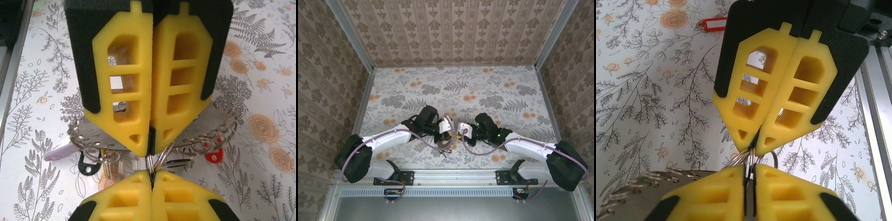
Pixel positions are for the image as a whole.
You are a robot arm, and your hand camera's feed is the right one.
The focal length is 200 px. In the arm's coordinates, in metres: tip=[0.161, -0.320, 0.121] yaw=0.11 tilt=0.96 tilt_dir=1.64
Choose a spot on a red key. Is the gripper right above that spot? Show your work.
Red key: at (712, 25)
Going straight down, the gripper lands at: (744, 190)
Error right in the image: about -0.045 m
Error up in the image: about 0.210 m
Image right, in the arm's axes = (cos(yaw), sin(yaw)) = (cos(0.11), sin(0.11)) = (0.994, 0.110)
Image up, in the arm's axes = (-sin(yaw), cos(yaw)) = (-0.110, 0.994)
Move = error right * image right + error up * image up = -0.045 * (0.994, 0.110) + 0.210 * (-0.110, 0.994) = (-0.068, 0.204) m
New position = tip + move = (0.161, -0.320) + (-0.068, 0.204) = (0.093, -0.116) m
Distance to move = sqrt((-0.068)^2 + 0.204^2) = 0.215 m
Lined up (within 0.02 m)? 0.215 >= 0.02, so no
